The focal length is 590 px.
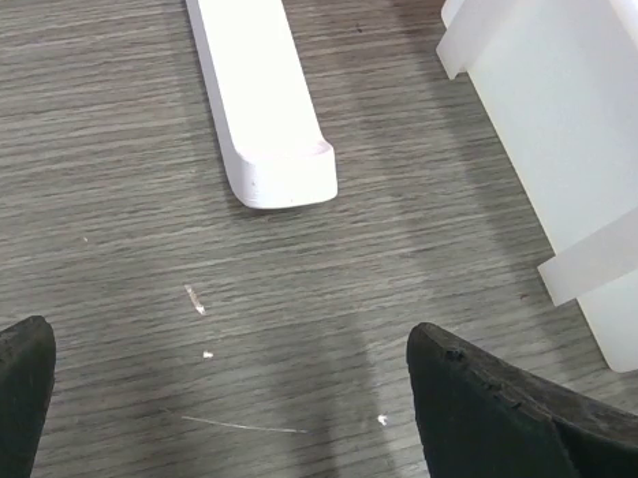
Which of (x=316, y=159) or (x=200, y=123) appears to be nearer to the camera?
(x=316, y=159)

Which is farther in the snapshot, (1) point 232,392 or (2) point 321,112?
(2) point 321,112

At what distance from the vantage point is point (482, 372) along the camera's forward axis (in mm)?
111

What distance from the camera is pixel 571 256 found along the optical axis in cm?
19.0

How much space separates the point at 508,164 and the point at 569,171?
32 millimetres

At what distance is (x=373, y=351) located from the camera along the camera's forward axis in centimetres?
18.6

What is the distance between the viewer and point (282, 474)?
0.167 m

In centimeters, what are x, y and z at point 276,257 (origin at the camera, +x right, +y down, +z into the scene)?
(-1.4, 0.6, 19.2)

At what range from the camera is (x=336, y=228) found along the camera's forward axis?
200 mm

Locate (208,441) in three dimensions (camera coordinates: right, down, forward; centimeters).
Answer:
(-3.2, 5.9, 16.6)

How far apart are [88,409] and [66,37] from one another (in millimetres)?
135

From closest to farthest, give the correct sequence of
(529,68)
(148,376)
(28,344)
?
1. (28,344)
2. (148,376)
3. (529,68)

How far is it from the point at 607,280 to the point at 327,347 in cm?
8.2

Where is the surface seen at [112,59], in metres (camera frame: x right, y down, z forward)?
(-0.075, -0.066, 0.209)

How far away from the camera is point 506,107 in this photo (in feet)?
0.702

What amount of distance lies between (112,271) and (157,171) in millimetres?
38

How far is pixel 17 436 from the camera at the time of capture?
0.113 m

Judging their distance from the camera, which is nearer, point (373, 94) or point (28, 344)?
point (28, 344)

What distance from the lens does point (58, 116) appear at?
196 mm

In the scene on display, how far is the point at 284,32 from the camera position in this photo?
202mm

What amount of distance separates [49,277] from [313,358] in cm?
8.6

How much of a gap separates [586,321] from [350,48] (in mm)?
127

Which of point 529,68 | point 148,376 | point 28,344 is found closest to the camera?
point 28,344
